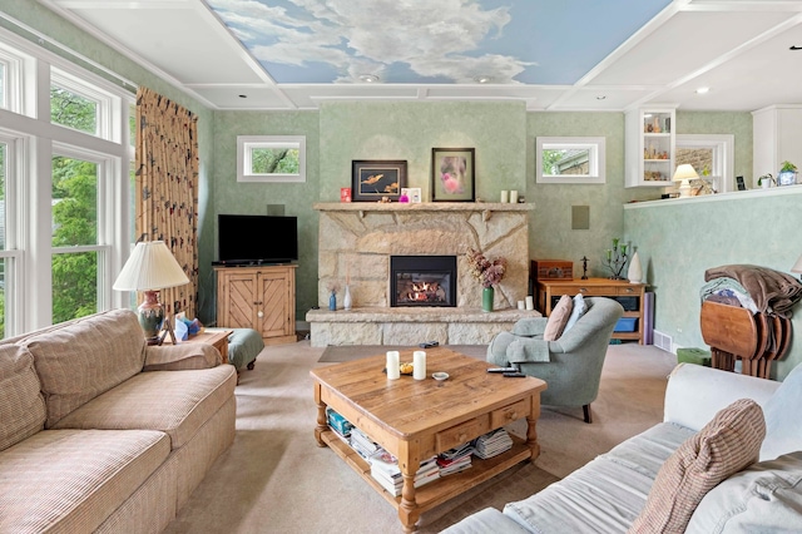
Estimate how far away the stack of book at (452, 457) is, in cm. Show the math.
Edge pixels: (437, 464), (473, 450)
Actual span ≈ 19.8 cm
Span in pixels = sqrt((473 - 437)^2 + (464 - 450)^2) = 39 px
Focal length ≈ 400 px
Depth = focal length * actual span / span in pixels = 400 * 19.8 / 39 = 203.1 cm
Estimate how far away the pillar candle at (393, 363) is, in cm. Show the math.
Edge pixels: (392, 350), (392, 380)
Actual span ≈ 17.7 cm
Span in pixels = 380 - 350 = 30 px
Depth = focal length * actual span / span in pixels = 400 * 17.7 / 30 = 236.0 cm
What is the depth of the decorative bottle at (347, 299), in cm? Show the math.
Edge pixels: (347, 285), (347, 310)
Actual span ≈ 30.5 cm
Span in pixels = 310 - 285 = 25 px
Depth = focal length * actual span / span in pixels = 400 * 30.5 / 25 = 488.0 cm
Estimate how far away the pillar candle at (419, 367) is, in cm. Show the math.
Edge pixels: (419, 350), (419, 380)
Actual span ≈ 17.9 cm
Span in pixels = 380 - 350 = 30 px
Depth = focal length * actual span / span in pixels = 400 * 17.9 / 30 = 238.7 cm
